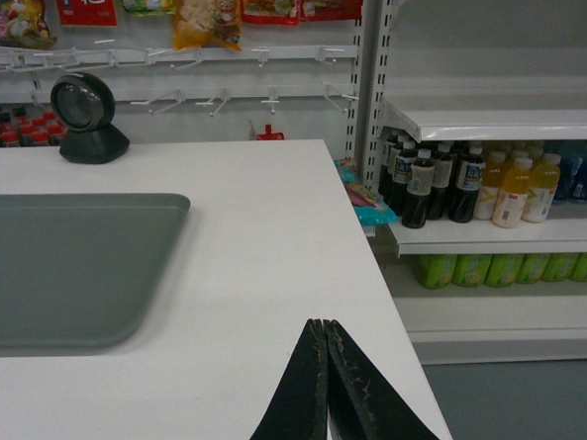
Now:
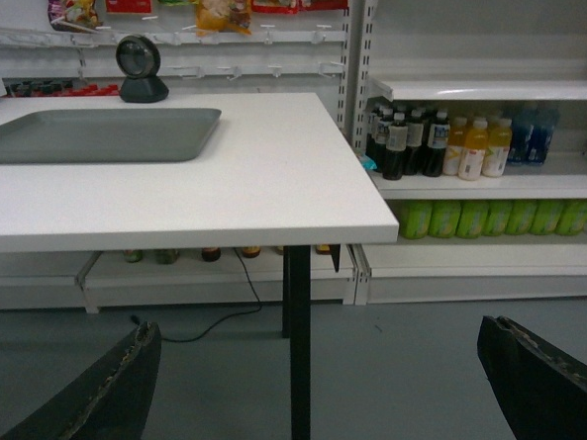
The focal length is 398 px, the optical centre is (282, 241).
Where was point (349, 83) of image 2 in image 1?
[361, 105]
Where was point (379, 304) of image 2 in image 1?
hidden
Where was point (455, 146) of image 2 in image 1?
[491, 187]
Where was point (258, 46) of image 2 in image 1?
[251, 64]
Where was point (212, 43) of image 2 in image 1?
[193, 60]
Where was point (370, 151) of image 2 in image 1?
[385, 190]
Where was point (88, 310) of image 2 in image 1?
hidden
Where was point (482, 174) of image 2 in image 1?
[522, 219]
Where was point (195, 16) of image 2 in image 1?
[172, 28]
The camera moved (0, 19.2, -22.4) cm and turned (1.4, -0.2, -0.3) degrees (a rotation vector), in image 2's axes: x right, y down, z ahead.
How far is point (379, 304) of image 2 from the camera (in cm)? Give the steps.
Same point in image 1: hidden, so can't triangulate
Depth by eye ≈ 142.1 cm
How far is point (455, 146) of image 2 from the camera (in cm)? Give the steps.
Same point in image 1: (491, 187)
Lens distortion: small
Corrected for the turn = (491, 187) rotated by (-1.4, 0.2, 0.3) degrees = (492, 198)
Parallax in y = 198 − 146 = 52 px
Pixels from centre = 198 − 241 = -43 px
Depth = (focal length × move down − pixels from centre × move ahead) / parallax = (398 × 19.2 − (-43) × (-22.4)) / 52 = (7641.6 − 963.2) / 52 = 6678.4 / 52 = 128.4 cm
